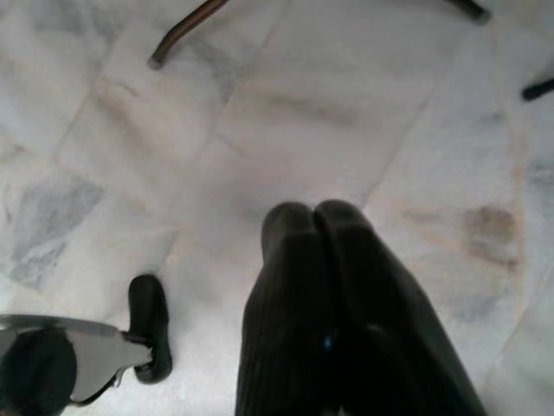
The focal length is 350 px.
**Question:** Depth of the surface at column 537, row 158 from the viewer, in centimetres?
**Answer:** Roughly 61.7 centimetres.

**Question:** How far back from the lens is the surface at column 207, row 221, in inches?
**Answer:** Estimated at 25.8 inches.

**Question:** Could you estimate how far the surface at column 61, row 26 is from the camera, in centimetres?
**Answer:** I'd say 73.3 centimetres.

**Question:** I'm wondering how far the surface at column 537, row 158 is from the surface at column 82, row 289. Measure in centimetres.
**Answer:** It comes to 86.9 centimetres.

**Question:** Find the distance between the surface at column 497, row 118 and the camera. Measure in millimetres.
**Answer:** The surface at column 497, row 118 sits about 624 millimetres away.

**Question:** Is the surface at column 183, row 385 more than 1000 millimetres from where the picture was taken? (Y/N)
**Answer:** N

